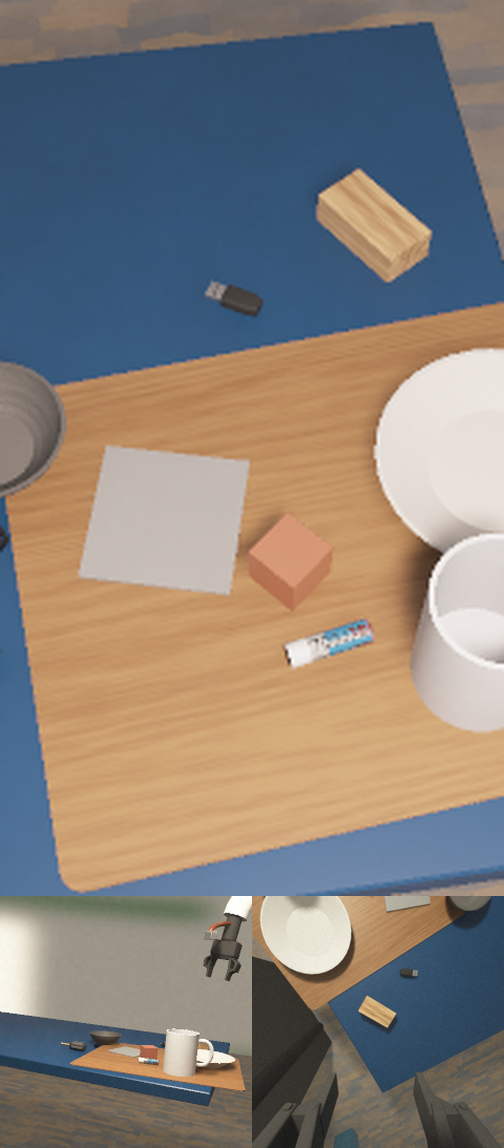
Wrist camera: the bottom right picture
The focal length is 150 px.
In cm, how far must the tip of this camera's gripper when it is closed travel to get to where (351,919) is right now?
30.6

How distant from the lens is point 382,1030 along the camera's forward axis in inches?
13.82

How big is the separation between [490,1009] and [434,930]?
0.236 m

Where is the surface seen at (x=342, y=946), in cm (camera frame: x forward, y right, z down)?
(28.3, -6.7, -14.4)

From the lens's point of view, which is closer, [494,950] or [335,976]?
[335,976]

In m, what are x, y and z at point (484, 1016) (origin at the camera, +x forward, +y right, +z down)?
(0.374, 0.269, -0.013)

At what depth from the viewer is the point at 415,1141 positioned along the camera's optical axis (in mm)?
1541

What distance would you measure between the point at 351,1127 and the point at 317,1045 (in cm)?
98.6

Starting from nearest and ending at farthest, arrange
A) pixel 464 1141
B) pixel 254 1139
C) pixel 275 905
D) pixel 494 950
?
pixel 464 1141, pixel 275 905, pixel 494 950, pixel 254 1139

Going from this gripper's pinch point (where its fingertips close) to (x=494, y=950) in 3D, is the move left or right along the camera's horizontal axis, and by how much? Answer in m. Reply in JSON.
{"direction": "right", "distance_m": 0.268}

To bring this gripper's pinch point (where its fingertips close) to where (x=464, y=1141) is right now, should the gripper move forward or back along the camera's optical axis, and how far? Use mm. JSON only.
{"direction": "back", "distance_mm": 40}

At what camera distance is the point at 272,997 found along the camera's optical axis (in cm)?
73.2

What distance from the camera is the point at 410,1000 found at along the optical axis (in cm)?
34.2

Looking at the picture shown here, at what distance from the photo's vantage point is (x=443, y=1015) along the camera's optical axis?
14.18 inches

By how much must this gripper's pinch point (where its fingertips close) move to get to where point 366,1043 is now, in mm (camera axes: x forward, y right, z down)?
(231, -26, 0)

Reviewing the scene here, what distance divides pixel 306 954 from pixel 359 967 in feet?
0.340

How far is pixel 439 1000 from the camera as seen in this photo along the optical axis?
1.150 feet

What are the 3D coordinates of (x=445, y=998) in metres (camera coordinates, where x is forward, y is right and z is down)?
(0.351, 0.160, -0.055)

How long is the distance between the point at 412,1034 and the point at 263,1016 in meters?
0.608

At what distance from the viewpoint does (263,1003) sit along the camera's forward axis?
64.4 cm

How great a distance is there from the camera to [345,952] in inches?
11.07

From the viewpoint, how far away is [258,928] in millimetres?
275

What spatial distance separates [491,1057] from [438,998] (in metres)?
1.468

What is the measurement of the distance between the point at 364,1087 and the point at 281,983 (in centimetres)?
103.3

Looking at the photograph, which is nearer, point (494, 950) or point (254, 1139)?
point (494, 950)

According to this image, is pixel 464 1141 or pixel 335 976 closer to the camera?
pixel 464 1141

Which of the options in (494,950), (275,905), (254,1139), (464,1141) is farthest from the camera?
(254,1139)
